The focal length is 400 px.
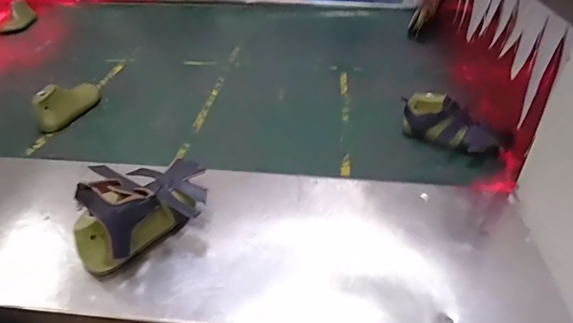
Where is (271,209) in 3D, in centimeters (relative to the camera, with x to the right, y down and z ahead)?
(-2.0, 6.6, 55.1)

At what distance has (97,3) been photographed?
152.2 cm

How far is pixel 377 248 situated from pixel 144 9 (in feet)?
4.529

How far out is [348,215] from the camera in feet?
1.742

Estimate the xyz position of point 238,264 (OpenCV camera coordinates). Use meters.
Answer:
(-0.057, 0.122, 0.480)

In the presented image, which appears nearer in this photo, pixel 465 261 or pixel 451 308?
pixel 451 308

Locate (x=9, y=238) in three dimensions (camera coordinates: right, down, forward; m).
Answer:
(-0.349, 0.097, 0.509)

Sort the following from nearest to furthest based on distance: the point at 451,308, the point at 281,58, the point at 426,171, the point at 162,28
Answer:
1. the point at 451,308
2. the point at 426,171
3. the point at 281,58
4. the point at 162,28

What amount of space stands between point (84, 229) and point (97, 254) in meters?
0.031

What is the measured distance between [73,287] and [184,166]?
7.67 inches

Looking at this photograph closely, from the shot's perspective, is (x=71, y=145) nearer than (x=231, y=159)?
Yes

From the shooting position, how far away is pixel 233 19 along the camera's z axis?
1.314 metres

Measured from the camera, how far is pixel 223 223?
0.525 m

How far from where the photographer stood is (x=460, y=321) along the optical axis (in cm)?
40.6

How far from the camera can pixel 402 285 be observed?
442 mm

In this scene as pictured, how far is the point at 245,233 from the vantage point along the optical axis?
1.710 ft

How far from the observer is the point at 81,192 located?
430 millimetres

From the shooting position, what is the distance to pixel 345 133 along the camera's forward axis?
27.51 inches

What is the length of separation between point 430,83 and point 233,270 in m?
0.740

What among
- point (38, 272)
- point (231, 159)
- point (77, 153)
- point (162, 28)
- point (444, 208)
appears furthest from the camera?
point (162, 28)

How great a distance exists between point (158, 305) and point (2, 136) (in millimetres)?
535

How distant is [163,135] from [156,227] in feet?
1.199

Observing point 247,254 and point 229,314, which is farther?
point 247,254
